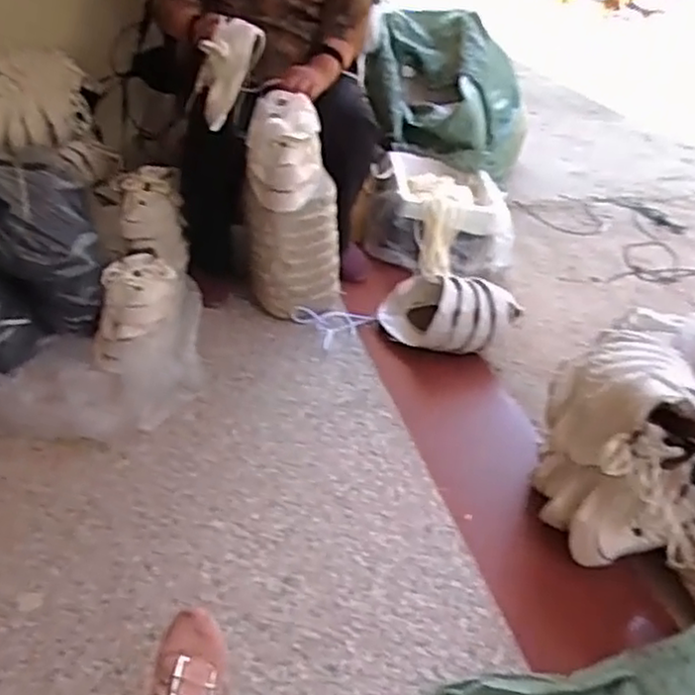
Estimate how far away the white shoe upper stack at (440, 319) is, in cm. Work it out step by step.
Edges: (382, 302), (518, 317)
Physical size ≈ 27.5 cm
Size in the image = √((518 − 382)² + (317 − 302)²) = 137 px
Focal length ≈ 700 px
Distance from the camera = focal length × physical size ÷ size in the image = 700 × 27.5 ÷ 137 = 140.5 cm
